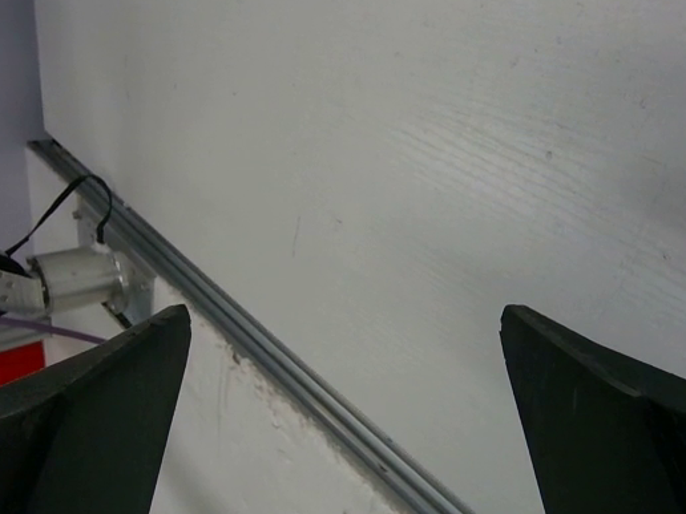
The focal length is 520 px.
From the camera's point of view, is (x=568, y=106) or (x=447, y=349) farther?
(x=447, y=349)

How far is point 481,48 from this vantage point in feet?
0.740

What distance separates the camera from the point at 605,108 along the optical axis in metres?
0.195

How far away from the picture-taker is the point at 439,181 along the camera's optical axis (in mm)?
258

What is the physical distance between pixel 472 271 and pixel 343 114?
11.5cm

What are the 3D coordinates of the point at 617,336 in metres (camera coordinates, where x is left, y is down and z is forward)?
(-0.111, 0.032, 0.210)

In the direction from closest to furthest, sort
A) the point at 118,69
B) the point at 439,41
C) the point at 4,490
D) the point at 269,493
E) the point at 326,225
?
the point at 4,490 → the point at 439,41 → the point at 326,225 → the point at 269,493 → the point at 118,69

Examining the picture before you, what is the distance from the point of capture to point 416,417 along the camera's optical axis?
30.6cm

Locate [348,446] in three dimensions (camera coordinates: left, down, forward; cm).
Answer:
(-0.4, 12.8, 35.7)

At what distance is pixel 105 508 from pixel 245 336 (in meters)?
0.329

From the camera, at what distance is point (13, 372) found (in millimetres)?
955

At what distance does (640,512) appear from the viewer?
80 millimetres

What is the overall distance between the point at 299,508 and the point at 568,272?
0.299 meters

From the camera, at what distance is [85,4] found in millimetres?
517

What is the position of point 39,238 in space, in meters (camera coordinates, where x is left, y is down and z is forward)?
(0.457, -0.028, 0.785)

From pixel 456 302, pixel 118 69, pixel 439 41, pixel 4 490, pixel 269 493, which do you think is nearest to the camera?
pixel 4 490

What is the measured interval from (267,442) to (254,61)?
291 mm

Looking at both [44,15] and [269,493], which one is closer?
[269,493]

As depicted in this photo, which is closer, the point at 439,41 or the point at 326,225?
the point at 439,41

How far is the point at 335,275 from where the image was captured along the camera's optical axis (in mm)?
329

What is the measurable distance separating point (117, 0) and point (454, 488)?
48.1 cm

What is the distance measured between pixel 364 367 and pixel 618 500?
247 mm

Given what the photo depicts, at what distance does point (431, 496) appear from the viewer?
1.026 ft
